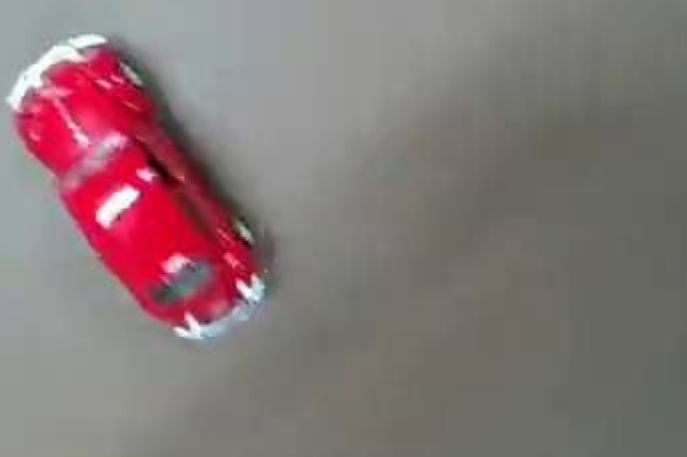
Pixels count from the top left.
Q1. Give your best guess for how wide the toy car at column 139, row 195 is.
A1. 0.044 m.

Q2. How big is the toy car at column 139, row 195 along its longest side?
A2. 0.114 m.

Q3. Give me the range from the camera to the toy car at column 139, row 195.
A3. 0.261 m.

